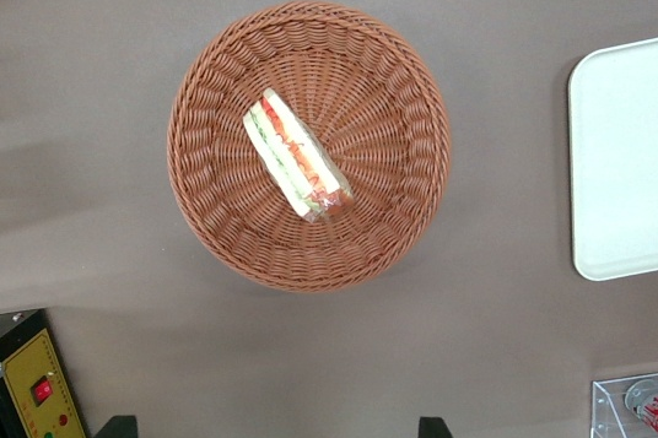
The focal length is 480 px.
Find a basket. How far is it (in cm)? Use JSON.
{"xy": [394, 221], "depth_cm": 53.8}
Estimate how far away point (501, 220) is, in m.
0.570
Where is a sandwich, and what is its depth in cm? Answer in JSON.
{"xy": [296, 158], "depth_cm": 44.7}
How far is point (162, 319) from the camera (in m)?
0.610
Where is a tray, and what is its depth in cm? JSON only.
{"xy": [646, 155], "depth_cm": 54.5}
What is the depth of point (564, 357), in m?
0.629
